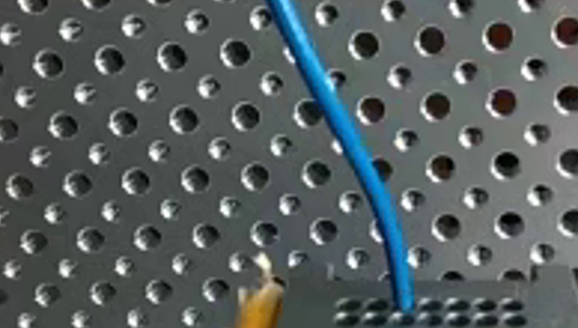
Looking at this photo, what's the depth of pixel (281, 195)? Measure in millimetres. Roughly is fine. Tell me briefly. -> I'd estimate 292 mm.
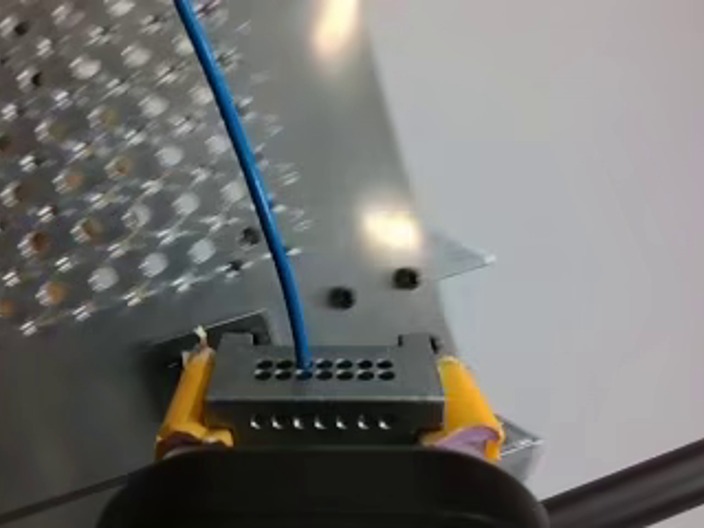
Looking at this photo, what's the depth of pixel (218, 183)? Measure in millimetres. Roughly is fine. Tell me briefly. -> I'd estimate 264 mm.
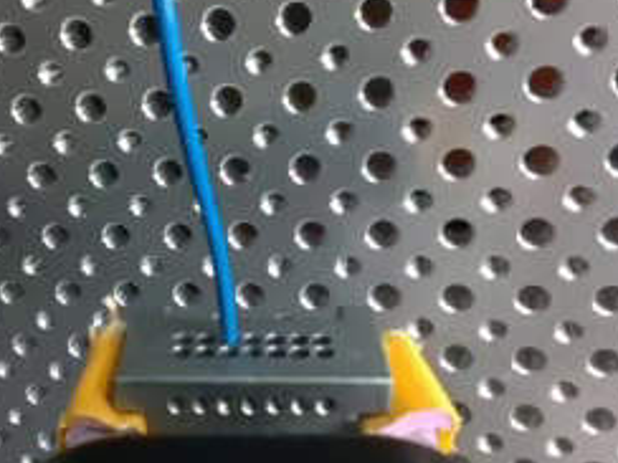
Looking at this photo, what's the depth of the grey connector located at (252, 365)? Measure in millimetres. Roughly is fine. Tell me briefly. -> I'd estimate 112 mm.
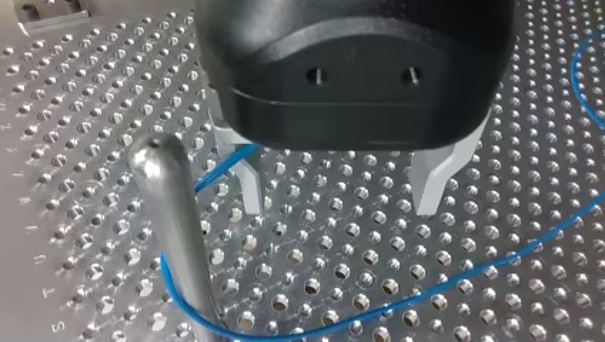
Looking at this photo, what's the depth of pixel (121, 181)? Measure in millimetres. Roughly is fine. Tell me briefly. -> I'd estimate 266 mm.
